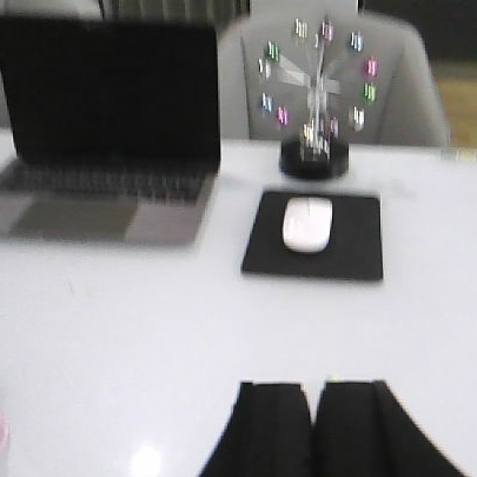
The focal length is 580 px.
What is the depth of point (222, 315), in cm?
60.4
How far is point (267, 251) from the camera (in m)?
0.690
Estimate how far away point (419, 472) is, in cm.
8.6
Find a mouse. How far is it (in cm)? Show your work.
Position in the image: (309, 214)
Endpoints: (283, 224), (331, 224)
Span in pixels = 331 - 283 = 48 px
Real span ~ 5.8 cm
Depth = focal length * real span / span in pixels = 580 * 5.8 / 48 = 70.1 cm
